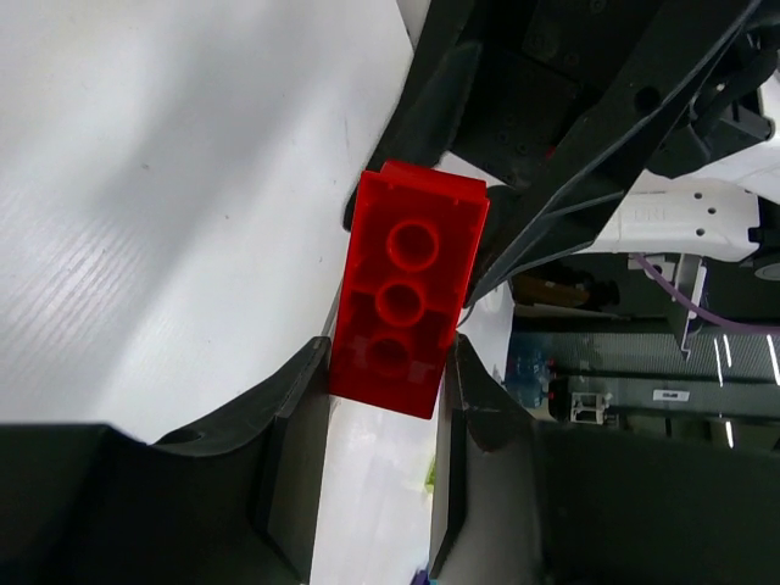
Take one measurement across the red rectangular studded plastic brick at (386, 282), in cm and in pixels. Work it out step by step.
Actual size: about 3.1 cm
Edges: (345, 272), (462, 301)
Size in pixels = sqrt((462 - 345)^2 + (301 - 272)^2) = 121 px
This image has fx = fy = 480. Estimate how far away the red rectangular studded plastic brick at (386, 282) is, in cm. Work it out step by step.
Distance = focal length * actual size / size in pixels = 480 * 3.1 / 121 = 12.3 cm
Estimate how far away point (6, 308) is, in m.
0.195
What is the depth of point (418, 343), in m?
0.127
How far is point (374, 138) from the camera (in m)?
0.507
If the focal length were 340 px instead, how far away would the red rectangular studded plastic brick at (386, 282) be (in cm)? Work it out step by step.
Distance = focal length * actual size / size in pixels = 340 * 3.1 / 121 = 8.7 cm
